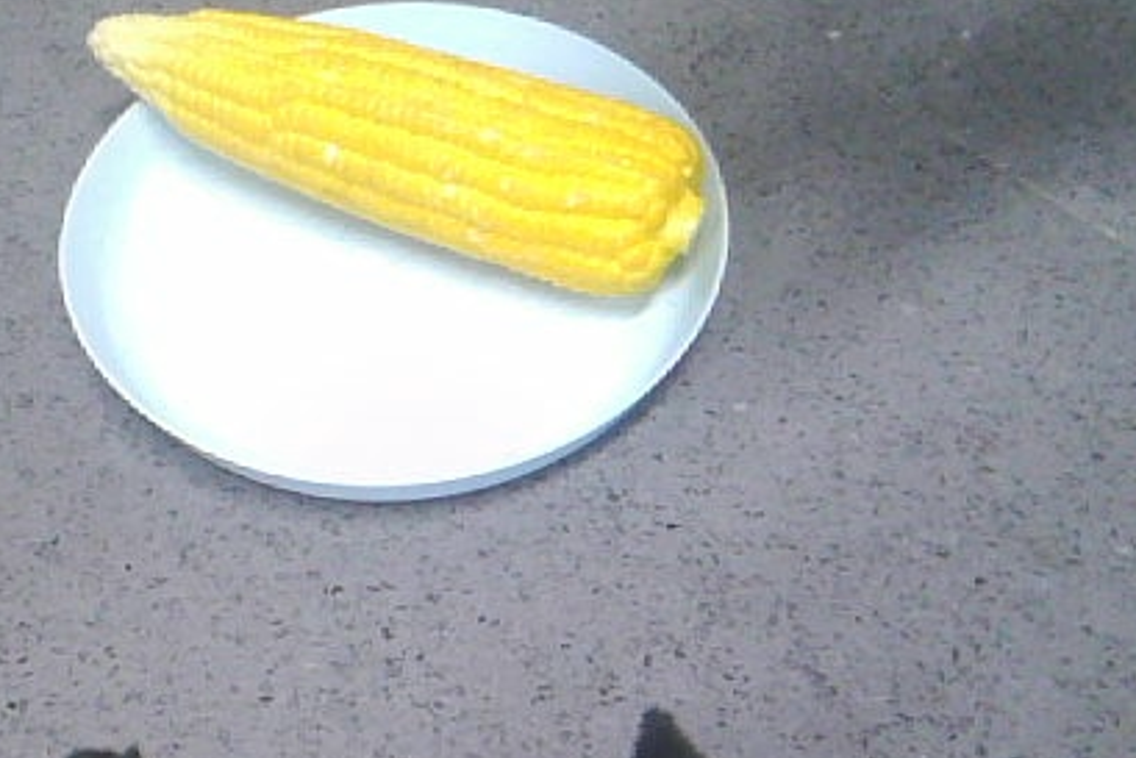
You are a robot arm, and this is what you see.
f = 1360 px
### the corn at (551, 181) broader than 9cm
(Y/N)
N

### How far would I have to move to get from the corn at (551, 181) to the plate at (337, 356) in a straight line?
approx. 7.3cm

